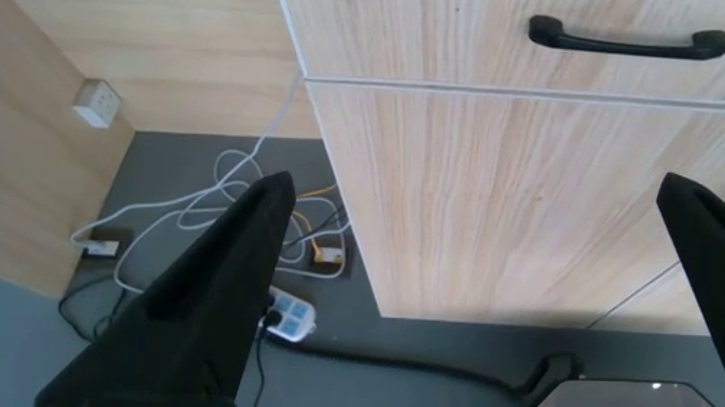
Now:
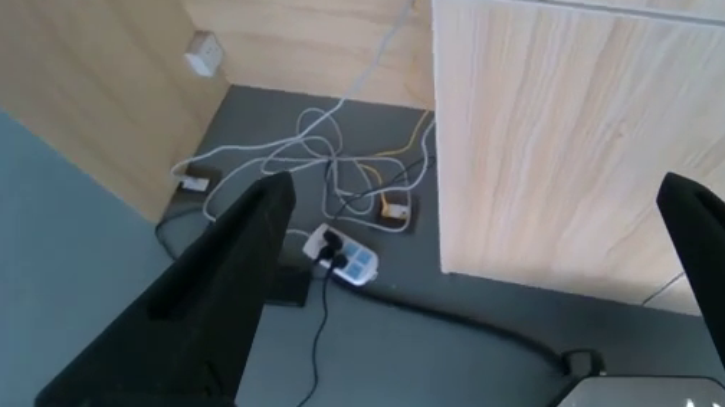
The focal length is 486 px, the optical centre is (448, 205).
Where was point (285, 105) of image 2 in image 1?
[199, 150]
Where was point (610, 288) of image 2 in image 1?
[555, 318]
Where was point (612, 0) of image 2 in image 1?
[507, 84]
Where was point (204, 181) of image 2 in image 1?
[114, 244]
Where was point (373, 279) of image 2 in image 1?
[312, 333]
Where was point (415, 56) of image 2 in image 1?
hidden
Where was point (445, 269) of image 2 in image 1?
[384, 315]
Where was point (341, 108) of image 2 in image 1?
[261, 148]
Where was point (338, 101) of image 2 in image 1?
[258, 140]
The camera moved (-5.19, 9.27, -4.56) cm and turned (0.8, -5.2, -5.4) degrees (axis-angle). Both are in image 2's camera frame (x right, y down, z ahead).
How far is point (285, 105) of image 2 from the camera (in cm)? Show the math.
In image 1: (199, 150)
Lens distortion: small
Without the rotation = (199, 150) rotated by (-0.8, 5.2, 5.4) degrees = (258, 139)
Parallax in y = 139 − 105 = 34 px
Pixels from centre = 139 − 205 = -66 px
Depth = (focal length × move down − pixels from centre × move ahead) / parallax = (486 × 9.27 − (-66) × (-4.56)) / 34 = (4505.22 − 300.96) / 34 = 4204.26 / 34 = 123.7 cm
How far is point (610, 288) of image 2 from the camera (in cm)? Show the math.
In image 1: (555, 318)
Lens distortion: small
Without the rotation = (555, 318) rotated by (-0.8, 5.2, 5.4) degrees = (591, 340)
Parallax in y = 340 − 288 = 52 px
Pixels from centre = 340 − 205 = 135 px
Depth = (focal length × move down − pixels from centre × move ahead) / parallax = (486 × 9.27 − 135 × (-4.56)) / 52 = (4505.22 − (-615.6)) / 52 = 5120.82 / 52 = 98.5 cm
